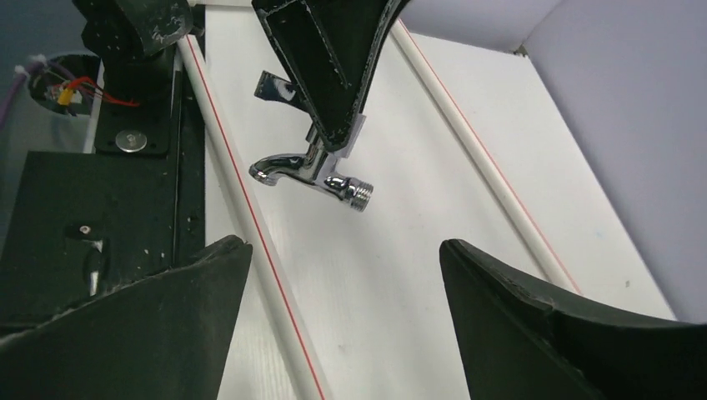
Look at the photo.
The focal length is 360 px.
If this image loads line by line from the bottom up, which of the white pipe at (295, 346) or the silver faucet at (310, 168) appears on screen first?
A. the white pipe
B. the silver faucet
A
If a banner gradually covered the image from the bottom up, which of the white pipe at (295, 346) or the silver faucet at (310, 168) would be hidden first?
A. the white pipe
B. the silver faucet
A
